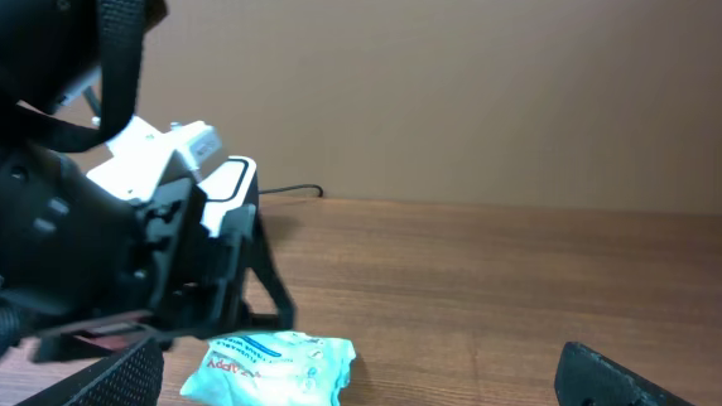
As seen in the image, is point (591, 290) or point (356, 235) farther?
point (356, 235)

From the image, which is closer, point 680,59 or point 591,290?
point 591,290

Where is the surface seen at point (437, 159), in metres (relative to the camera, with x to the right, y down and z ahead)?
(0.112, -0.064, 0.602)

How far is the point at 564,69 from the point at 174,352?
551 millimetres

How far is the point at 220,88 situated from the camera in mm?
588

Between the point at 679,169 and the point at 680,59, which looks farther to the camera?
the point at 679,169

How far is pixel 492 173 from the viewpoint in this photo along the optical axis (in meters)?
0.60

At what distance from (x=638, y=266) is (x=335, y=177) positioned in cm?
41.0

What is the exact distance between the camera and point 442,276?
44.8 cm

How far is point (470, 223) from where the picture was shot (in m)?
0.56

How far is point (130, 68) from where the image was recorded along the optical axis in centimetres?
13.4

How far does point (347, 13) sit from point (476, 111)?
21.5 centimetres

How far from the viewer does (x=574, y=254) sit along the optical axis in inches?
19.34

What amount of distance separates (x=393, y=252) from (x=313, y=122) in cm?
23.0

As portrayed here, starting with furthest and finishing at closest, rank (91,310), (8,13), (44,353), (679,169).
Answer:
(679,169)
(44,353)
(91,310)
(8,13)

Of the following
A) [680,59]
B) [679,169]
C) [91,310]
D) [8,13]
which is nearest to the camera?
[8,13]

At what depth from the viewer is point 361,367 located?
1.081 feet

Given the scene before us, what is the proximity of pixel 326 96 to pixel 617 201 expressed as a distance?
0.45 meters

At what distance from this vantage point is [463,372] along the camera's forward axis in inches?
12.77

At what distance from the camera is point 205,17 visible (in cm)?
54.8

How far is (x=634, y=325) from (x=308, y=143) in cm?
45.5

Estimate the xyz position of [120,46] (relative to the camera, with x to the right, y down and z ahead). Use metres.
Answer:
(-0.077, -0.050, 0.131)

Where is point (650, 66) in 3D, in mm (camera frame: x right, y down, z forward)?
(368, -174, 518)
